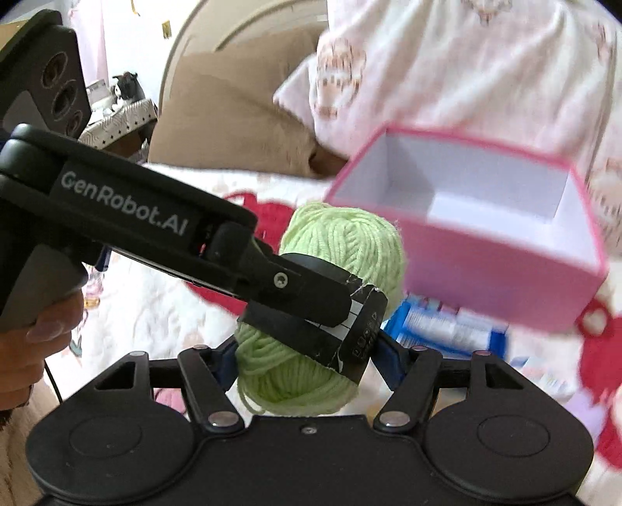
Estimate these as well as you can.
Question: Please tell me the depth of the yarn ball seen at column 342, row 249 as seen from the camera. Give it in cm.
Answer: about 13 cm

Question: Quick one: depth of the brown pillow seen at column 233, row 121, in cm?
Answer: about 51 cm

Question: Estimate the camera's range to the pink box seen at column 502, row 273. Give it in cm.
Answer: about 20 cm

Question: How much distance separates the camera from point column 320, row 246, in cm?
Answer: about 13 cm

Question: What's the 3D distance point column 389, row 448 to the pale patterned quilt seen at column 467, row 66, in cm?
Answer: about 44 cm

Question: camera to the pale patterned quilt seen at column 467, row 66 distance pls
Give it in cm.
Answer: about 28 cm

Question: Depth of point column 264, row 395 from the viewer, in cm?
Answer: about 11 cm

